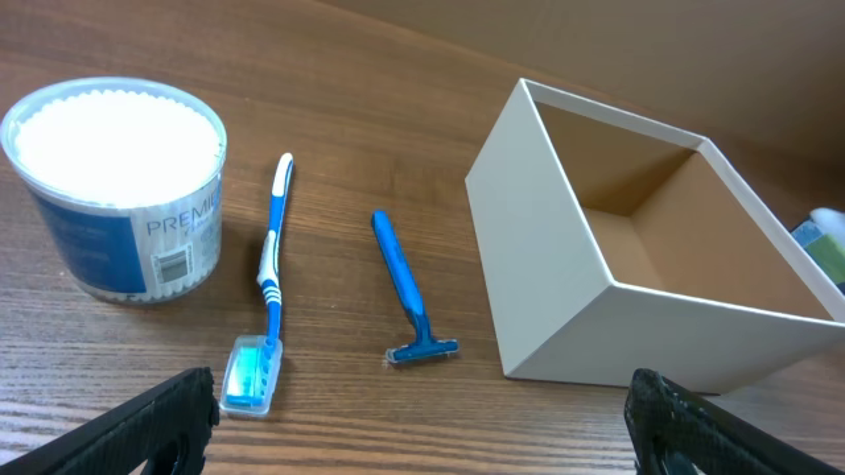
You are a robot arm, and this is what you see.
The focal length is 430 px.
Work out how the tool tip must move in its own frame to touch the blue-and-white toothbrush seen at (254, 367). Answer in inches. left by 3.2 inches / down by 3.0 inches / forward by 3.5 inches
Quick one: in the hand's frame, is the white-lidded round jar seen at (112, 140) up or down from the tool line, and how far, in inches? up by 1.2 inches
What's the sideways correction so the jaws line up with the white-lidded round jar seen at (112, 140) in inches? left by 5.3 inches
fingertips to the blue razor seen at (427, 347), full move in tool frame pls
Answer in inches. right by 0.1 inches / down by 3.8 inches / forward by 5.0 inches
